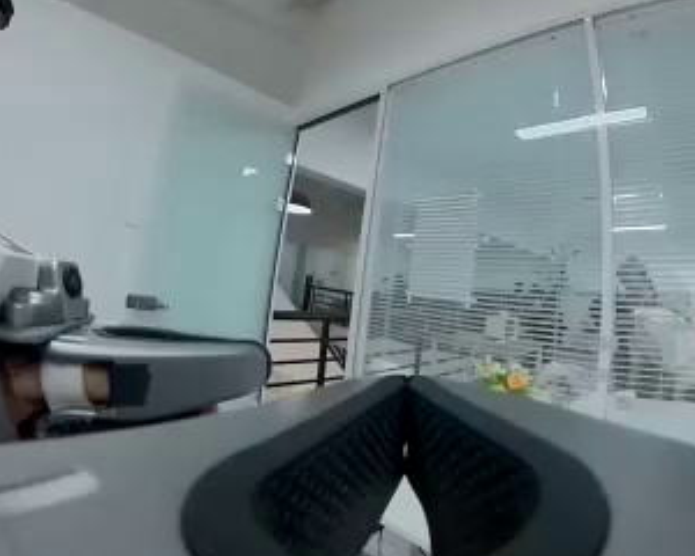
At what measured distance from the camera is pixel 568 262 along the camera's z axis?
0.982 meters

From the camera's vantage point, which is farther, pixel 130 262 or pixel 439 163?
pixel 130 262

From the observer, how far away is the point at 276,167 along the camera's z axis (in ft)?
7.776

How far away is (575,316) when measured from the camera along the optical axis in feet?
3.145

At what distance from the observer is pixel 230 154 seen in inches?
85.11

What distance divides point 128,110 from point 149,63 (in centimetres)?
32.9

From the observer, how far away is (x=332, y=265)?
293.1 cm

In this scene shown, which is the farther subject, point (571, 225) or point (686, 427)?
point (571, 225)

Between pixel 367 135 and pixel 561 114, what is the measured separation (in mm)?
1309

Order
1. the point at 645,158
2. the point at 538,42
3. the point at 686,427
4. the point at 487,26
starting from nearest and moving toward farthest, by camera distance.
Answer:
the point at 686,427 → the point at 645,158 → the point at 538,42 → the point at 487,26

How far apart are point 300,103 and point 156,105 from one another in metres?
1.000

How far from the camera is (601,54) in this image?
0.870 m

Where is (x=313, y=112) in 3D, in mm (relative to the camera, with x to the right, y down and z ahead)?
(-257, -1114, 2216)

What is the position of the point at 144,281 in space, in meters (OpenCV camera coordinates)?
(-1.153, 0.052, 1.928)

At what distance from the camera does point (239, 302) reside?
2281 mm

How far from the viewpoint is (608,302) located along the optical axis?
87.9cm

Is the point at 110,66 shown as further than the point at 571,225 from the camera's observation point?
Yes

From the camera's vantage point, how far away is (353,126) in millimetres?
2105

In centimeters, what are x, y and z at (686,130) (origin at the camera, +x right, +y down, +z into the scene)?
(101.0, -39.9, 68.2)

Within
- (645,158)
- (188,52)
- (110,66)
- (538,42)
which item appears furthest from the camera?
(188,52)

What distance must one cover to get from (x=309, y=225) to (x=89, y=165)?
162.6cm

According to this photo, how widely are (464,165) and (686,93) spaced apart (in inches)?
34.07

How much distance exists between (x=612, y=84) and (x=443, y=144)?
735 millimetres
